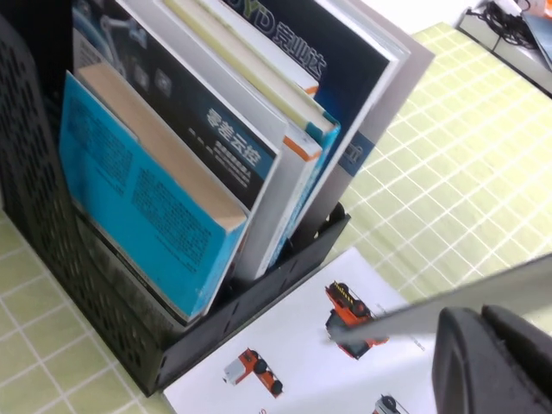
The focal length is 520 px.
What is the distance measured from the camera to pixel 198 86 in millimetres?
331

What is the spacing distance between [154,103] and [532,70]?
2.750 feet

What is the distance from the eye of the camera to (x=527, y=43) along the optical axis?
993 mm

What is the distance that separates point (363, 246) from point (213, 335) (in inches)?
9.84

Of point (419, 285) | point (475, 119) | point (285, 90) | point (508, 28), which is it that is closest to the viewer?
point (285, 90)

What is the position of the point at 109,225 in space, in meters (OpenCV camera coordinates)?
(-0.139, 0.011, 0.435)

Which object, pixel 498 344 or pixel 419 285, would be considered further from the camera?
pixel 419 285

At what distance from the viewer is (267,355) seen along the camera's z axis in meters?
0.538

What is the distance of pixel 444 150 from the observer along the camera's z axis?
817mm

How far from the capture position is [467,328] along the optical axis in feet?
0.332

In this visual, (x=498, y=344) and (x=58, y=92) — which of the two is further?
(x=58, y=92)

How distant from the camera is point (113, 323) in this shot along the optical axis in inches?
18.92

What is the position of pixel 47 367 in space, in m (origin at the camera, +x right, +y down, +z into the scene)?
(-0.213, 0.144, 0.489)

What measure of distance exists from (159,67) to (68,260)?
234 mm

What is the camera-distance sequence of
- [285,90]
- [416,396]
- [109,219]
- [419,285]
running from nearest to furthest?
1. [285,90]
2. [109,219]
3. [416,396]
4. [419,285]

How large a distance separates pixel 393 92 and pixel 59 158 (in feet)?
0.891

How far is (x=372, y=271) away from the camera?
0.641 meters

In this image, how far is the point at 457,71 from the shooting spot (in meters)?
0.954

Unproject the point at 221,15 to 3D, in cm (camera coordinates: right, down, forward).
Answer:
(-4.4, -15.2, 40.8)

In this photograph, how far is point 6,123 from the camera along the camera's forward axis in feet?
1.469

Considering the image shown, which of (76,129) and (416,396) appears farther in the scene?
(416,396)

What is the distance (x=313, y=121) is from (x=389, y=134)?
47.8 cm

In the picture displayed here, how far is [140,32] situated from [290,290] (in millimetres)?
337
